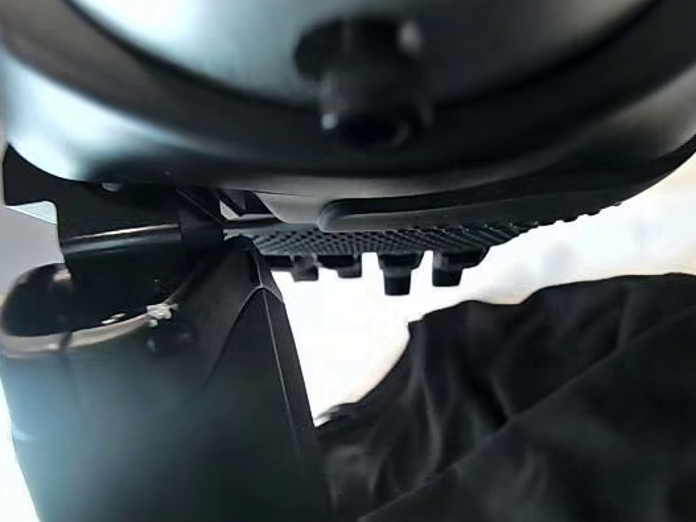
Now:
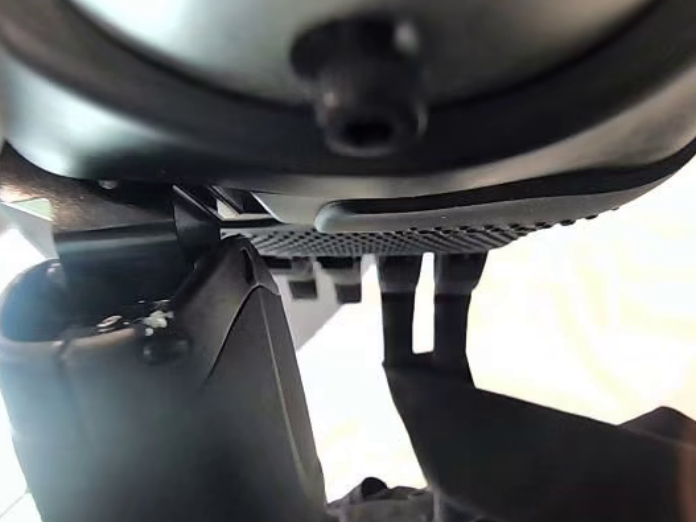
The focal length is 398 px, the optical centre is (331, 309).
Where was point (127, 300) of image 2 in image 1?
on the gripper
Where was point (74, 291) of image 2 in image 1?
moved
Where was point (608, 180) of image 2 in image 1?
on the gripper
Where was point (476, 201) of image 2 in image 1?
on the gripper
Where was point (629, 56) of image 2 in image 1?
on the gripper
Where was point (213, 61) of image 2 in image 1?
moved
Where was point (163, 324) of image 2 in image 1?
moved
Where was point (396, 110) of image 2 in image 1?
on the gripper
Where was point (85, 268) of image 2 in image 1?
moved
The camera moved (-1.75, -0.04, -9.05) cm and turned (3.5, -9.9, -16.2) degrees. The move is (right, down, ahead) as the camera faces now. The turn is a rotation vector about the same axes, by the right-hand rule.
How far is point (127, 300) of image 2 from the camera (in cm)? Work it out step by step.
Match in image 1: it moves with the camera, so can't triangulate
Depth ≈ 6.5 cm
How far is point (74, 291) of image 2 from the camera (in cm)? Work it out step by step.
Match in image 1: it moved, so can't triangulate
Depth ≈ 6.4 cm
